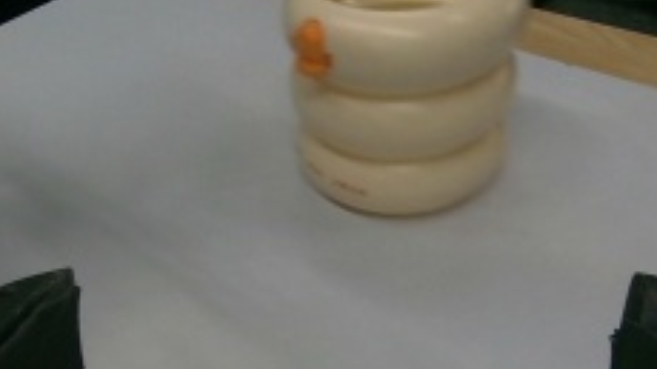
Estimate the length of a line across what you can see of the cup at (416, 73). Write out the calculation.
Actual size ≈ 9.6 cm
Endpoints: (291, 84), (516, 66)
Size in the image = sqrt((516 - 291)^2 + (84 - 66)^2) = 226 px
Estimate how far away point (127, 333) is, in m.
0.268
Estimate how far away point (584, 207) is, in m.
0.288
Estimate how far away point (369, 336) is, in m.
0.253
